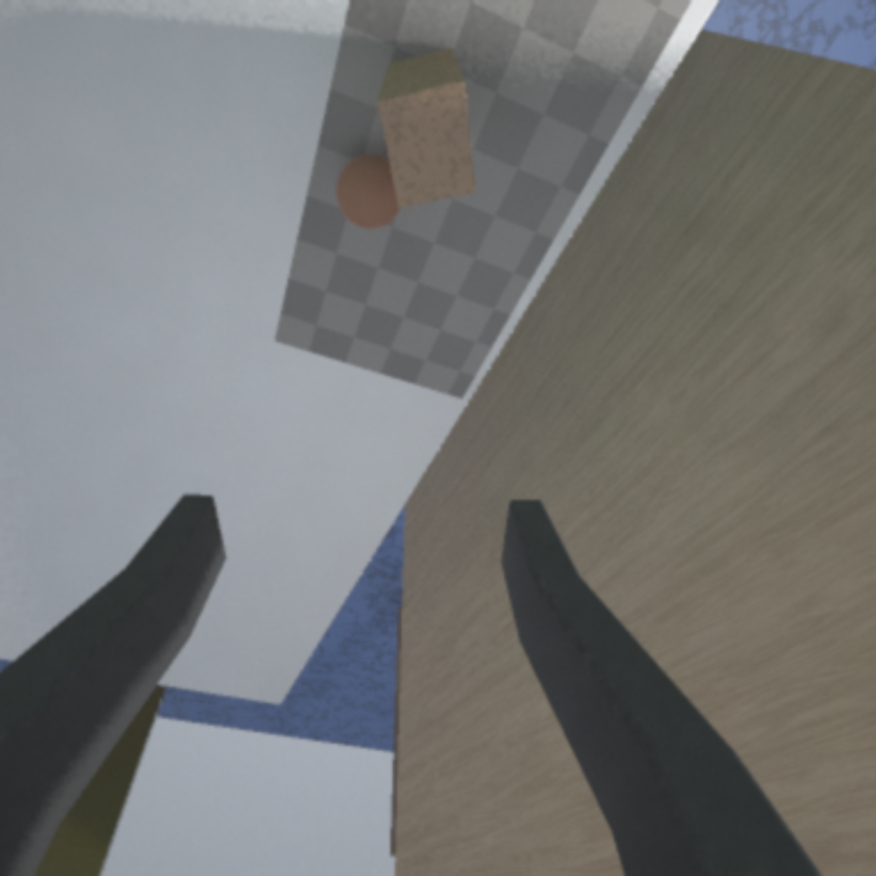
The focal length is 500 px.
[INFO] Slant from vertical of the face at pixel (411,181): 90°
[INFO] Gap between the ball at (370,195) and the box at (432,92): 1.1 centimeters
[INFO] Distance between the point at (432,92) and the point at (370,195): 13.0 centimeters
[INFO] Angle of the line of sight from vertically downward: 43°
